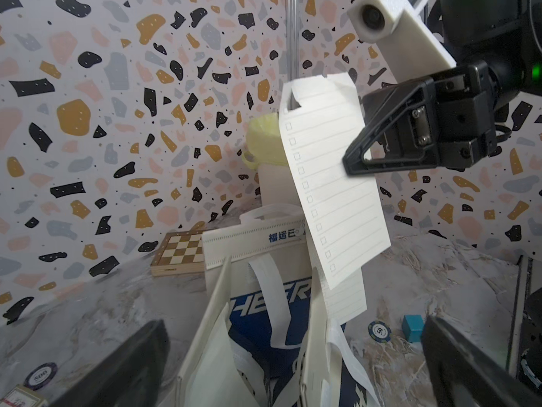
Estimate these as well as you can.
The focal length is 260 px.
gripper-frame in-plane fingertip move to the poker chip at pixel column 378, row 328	14.8 centimetres to the right, 33.7 centimetres down
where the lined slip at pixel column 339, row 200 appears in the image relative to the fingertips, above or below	above
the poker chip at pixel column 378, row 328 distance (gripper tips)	44.1 centimetres
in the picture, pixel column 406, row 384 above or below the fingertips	below
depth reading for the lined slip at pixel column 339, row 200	18.6 centimetres
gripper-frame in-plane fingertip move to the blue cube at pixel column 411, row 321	20.1 centimetres to the right, 31.0 centimetres down
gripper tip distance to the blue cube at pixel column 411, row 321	43.9 centimetres
